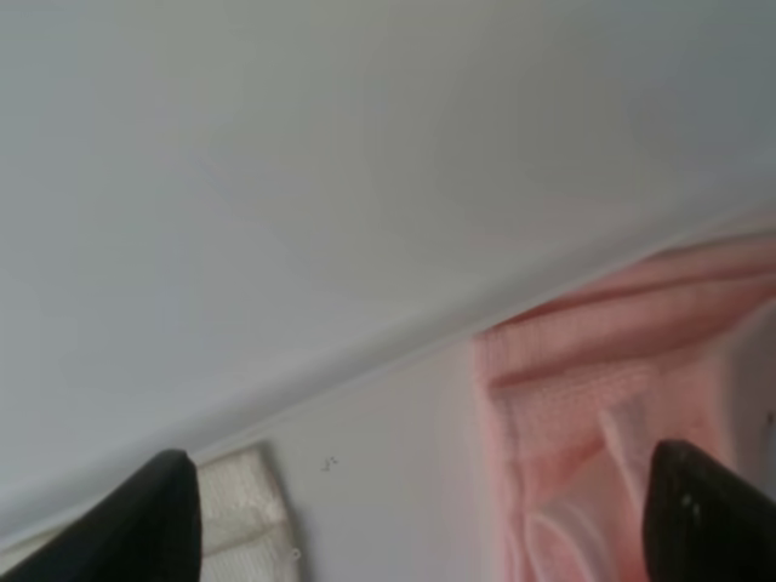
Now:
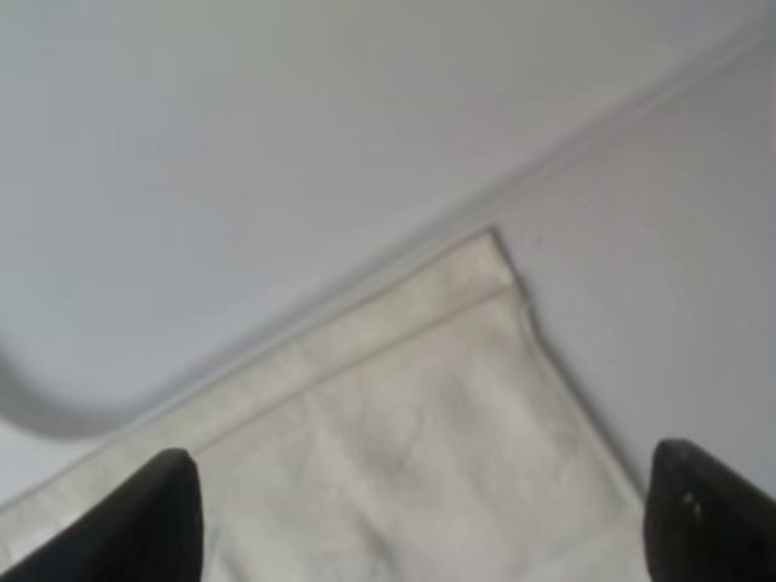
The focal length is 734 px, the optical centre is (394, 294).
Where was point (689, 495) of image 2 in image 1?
on the gripper
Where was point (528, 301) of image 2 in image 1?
[300, 544]
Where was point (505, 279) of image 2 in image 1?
[271, 516]
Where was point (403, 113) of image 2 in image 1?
[148, 285]
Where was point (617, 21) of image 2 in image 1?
[468, 201]
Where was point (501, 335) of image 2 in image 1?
out of view
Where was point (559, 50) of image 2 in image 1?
[384, 228]
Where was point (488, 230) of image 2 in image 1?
[256, 447]
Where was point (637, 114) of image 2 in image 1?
[479, 322]
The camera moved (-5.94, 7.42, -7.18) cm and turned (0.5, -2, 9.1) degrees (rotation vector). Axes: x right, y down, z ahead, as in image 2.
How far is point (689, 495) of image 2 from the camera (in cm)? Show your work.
Same point in image 1: it moves with the camera, so can't triangulate
Depth ≈ 10.6 cm
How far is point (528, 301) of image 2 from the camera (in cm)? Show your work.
Same point in image 1: (300, 544)
Lens distortion: small
With the camera's turn undone = (300, 544) rotated by (-0.5, 2, -9.1) degrees = (367, 560)
Disparity in y = 560 - 301 = 259 px
Pixels from centre = 560 - 294 = 266 px
Depth = (focal length * move down - pixels from centre * move ahead) / disparity = (734 * 7.42 - 266 * (-7.18)) / 259 = (5446.28 - (-1909.88)) / 259 = 7356.16 / 259 = 28.4 cm
